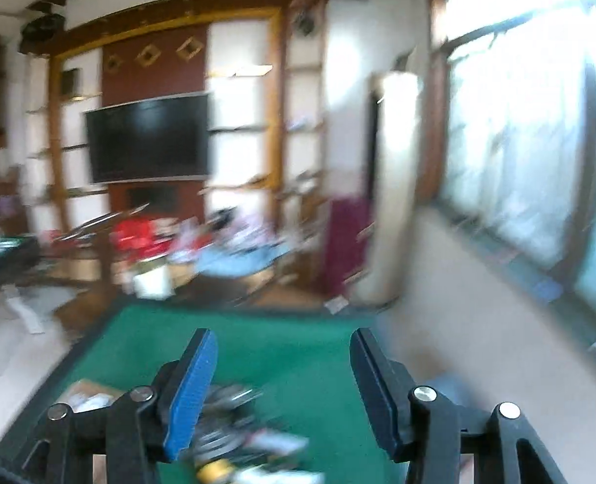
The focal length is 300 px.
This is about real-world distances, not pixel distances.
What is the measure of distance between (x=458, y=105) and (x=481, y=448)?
2.126 m

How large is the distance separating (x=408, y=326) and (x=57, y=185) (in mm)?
3206

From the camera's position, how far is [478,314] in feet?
4.067

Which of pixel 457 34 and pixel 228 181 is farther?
pixel 228 181

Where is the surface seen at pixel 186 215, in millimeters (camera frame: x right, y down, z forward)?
(-908, -227, 2356)

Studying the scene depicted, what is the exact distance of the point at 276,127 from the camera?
2.098 m

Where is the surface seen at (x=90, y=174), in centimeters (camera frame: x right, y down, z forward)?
(-176.0, -61.0, 210.6)

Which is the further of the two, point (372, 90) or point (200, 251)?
point (200, 251)

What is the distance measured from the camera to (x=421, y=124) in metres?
1.825

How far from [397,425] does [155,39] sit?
2711 mm

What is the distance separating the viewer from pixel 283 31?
1848mm

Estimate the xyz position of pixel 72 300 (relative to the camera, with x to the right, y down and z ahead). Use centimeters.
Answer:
(-118.9, 29.1, 126.1)

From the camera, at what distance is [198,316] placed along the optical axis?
2.816ft

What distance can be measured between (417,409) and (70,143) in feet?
9.985

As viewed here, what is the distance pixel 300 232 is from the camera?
1.481 m

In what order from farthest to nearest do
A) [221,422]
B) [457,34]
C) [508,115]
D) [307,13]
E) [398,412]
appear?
[307,13]
[457,34]
[508,115]
[221,422]
[398,412]

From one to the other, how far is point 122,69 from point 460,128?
2.613m

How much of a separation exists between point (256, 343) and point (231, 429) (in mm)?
280

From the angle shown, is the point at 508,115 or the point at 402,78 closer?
the point at 508,115

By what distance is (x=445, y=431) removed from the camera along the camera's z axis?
6.5 cm

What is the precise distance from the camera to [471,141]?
1622 mm

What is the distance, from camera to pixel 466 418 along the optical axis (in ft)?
0.239

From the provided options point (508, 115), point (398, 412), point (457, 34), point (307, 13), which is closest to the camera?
point (398, 412)
